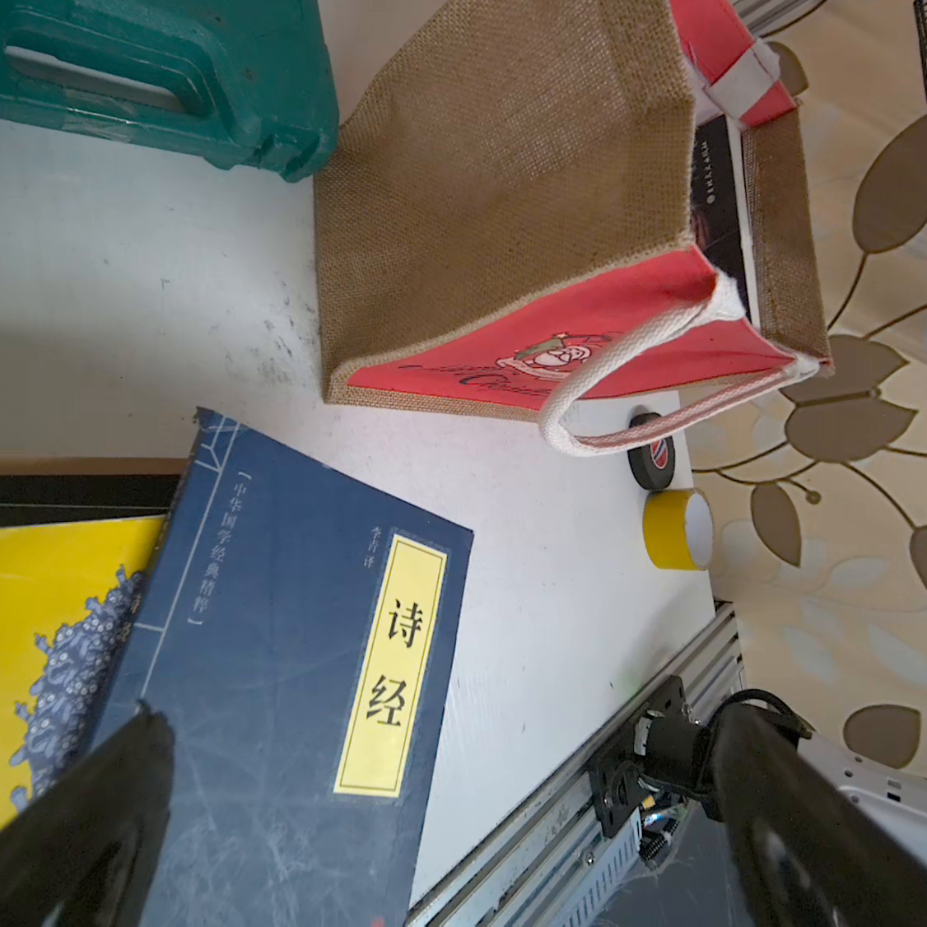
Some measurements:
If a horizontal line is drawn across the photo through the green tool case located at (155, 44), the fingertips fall below it.
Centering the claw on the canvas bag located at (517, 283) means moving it 3 centimeters right and 3 centimeters up.
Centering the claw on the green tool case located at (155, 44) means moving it 15 centimeters left and 13 centimeters up.
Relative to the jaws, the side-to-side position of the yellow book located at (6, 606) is 12 centimeters left.
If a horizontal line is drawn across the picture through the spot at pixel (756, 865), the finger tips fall above it.
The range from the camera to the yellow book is 15 centimeters.
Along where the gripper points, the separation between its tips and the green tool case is 27 centimeters.
